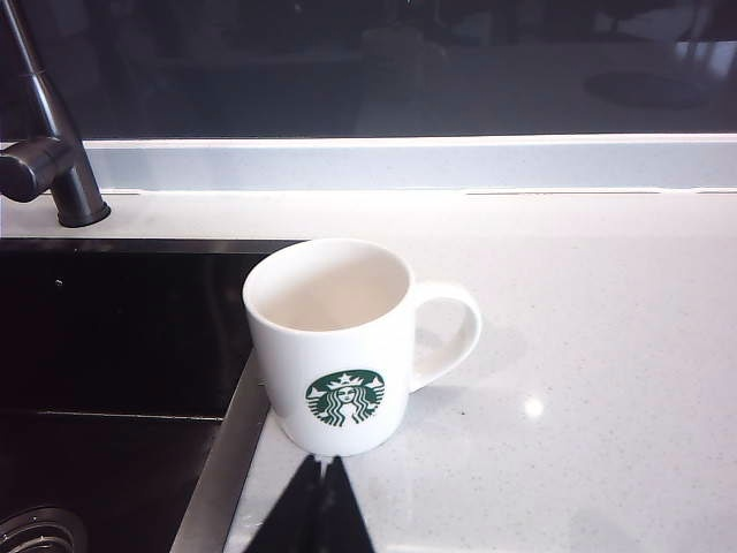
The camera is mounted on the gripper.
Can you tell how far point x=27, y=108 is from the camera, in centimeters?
46 cm or so.
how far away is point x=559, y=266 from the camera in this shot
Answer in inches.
Roughly 17 in.
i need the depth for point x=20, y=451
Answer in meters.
Roughly 0.43 m from the viewpoint.
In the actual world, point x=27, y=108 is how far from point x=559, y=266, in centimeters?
That's roughly 48 cm.
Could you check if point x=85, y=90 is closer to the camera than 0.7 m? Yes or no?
yes
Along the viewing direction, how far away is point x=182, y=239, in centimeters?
The camera is 48 cm from point x=182, y=239.
